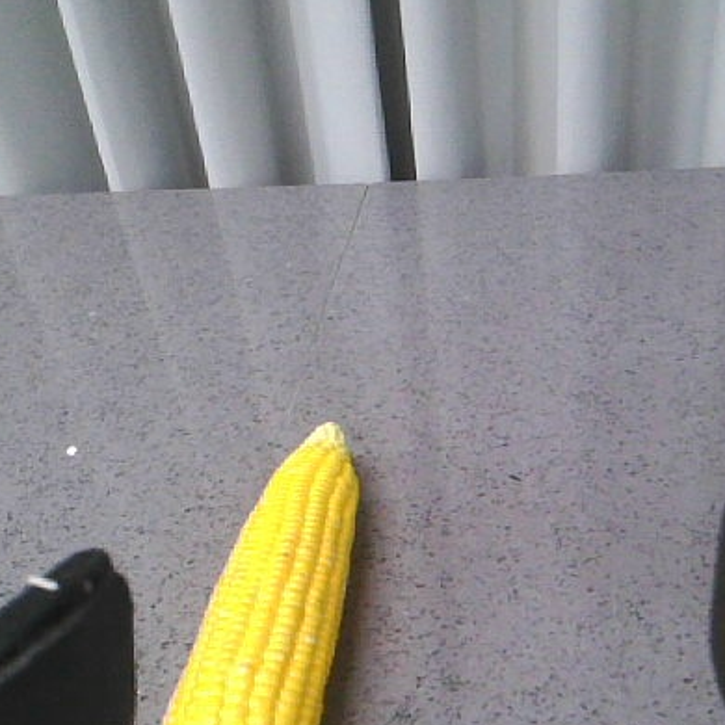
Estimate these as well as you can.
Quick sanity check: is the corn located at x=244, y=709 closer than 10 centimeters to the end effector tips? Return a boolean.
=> false
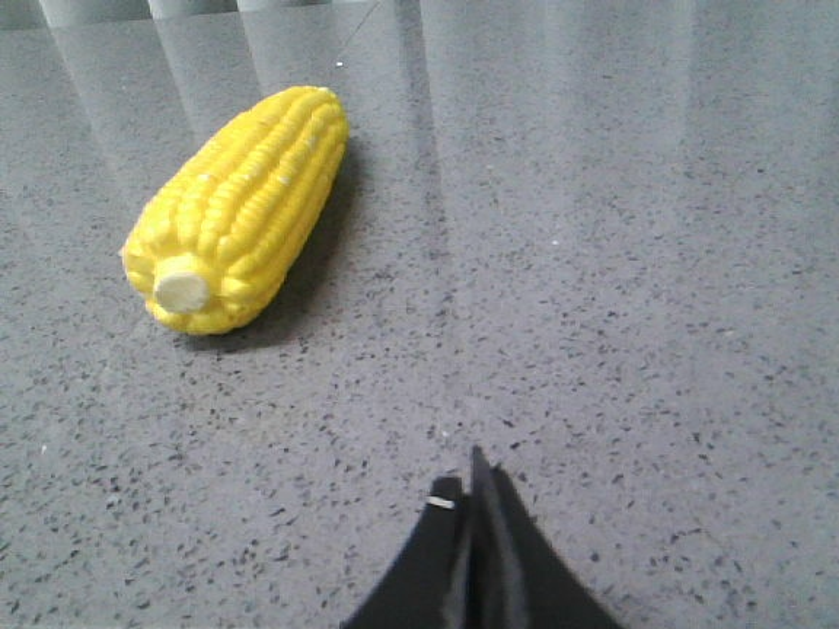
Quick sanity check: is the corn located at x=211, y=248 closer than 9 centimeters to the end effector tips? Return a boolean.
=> false
